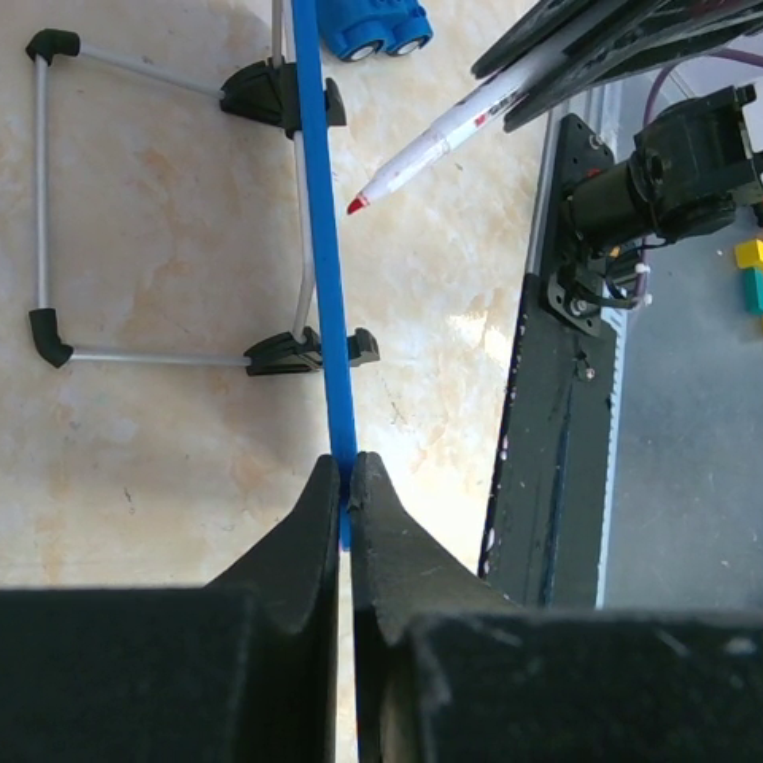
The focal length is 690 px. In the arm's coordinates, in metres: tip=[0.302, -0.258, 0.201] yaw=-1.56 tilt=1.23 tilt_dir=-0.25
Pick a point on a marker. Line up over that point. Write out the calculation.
Marker: at (499, 94)
Spot straight below the gripper: (97, 524)
Offset right in the picture ≈ 0.042 m
Offset up in the picture ≈ 0.108 m
Picture right, in the arm's axes = (cos(yaw), sin(yaw)) = (cos(-1.56), sin(-1.56)) = (0.011, -1.000)
Picture up, in the arm's axes = (-sin(yaw), cos(yaw)) = (1.000, 0.011)
Move = offset right * picture right + offset up * picture up = 0.042 * (0.011, -1.000) + 0.108 * (1.000, 0.011) = (0.108, -0.041) m
New position = tip + move = (0.302, -0.258) + (0.108, -0.041) = (0.410, -0.299) m
Distance to move = sqrt(0.108^2 + (-0.041)^2) = 0.116 m
Lined up before moving (within 0.02 m)? 0.116 >= 0.02, so no
